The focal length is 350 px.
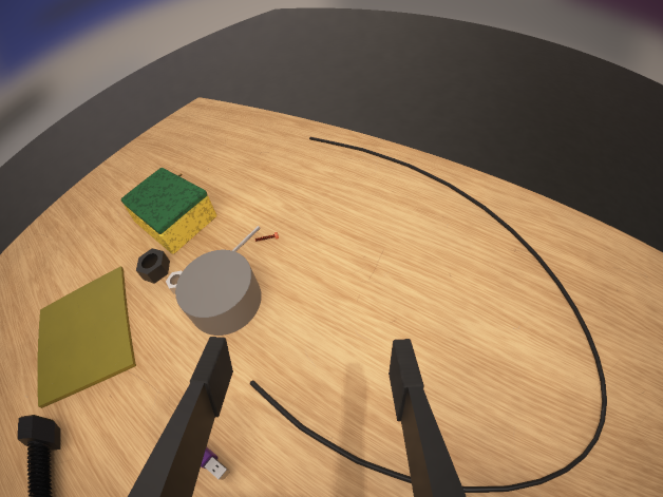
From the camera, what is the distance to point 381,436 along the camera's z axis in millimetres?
178

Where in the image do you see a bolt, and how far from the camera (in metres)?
(268, 236), 0.285 metres

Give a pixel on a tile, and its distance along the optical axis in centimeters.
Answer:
(83, 339), 23.4 centimeters

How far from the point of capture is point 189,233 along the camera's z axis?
29.4 cm

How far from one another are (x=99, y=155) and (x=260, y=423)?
108.42 inches

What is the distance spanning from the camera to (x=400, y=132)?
1826mm

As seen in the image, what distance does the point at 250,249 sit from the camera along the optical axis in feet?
0.93

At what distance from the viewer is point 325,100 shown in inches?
85.77

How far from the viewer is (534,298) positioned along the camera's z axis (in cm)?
22.2

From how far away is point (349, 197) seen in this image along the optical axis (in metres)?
0.31

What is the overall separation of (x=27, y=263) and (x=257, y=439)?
0.36 meters

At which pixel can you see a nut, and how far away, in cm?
(173, 281), 26.5 cm

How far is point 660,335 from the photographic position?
0.591ft

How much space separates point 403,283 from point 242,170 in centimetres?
21.5

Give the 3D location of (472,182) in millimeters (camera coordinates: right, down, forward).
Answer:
(133, -63, 309)

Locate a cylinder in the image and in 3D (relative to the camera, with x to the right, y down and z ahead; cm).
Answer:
[219, 292], at (-7.5, 3.0, 22.5)

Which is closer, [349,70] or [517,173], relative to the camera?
[517,173]

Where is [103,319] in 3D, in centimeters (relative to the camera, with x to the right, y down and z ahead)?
(-18.9, 5.9, 24.5)

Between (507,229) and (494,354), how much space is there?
0.11m

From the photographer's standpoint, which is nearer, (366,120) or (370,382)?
(370,382)

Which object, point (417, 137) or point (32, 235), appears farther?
point (417, 137)
